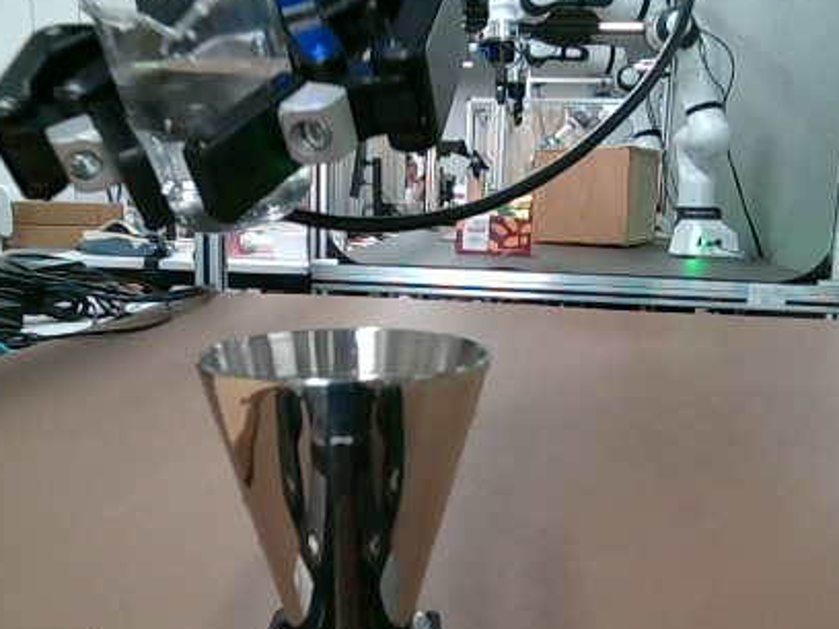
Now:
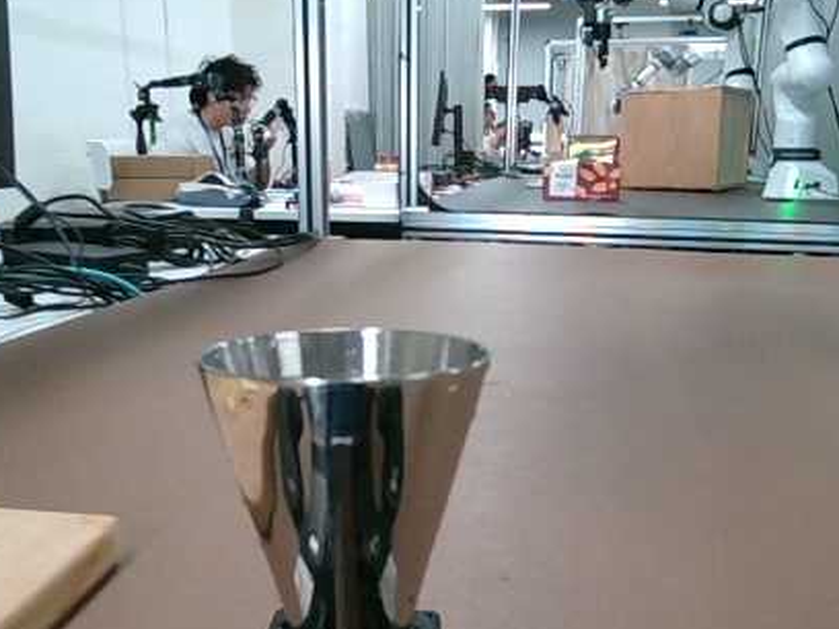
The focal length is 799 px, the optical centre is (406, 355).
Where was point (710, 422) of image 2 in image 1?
[581, 497]
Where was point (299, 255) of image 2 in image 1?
[191, 310]
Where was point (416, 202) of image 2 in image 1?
[325, 254]
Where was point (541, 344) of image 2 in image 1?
hidden
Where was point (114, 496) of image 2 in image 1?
out of view
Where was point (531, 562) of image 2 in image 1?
out of view
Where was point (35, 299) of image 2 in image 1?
out of view
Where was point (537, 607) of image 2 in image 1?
out of view
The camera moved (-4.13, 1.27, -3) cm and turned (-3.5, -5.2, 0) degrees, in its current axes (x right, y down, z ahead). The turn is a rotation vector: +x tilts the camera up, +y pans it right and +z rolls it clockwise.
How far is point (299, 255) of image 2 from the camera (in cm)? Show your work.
In image 1: (191, 310)
Lens distortion: small
Without the rotation = (191, 310) rotated by (3.5, 5.2, 0) degrees = (266, 262)
Disparity in x = 266 - 299 = -33 px
Pixels from centre = 266 - 406 = -140 px
Depth = (focal length * move right - pixels from centre * move ahead) / disparity = (799 * (-4.13) - (-140) * (-3)) / (-33) = (-3299.87 - 420) / (-33) = -3719.87 / (-33) = 112.7 cm
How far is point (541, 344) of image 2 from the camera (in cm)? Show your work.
In image 1: hidden, so can't triangulate
Estimated depth: about 64.7 cm
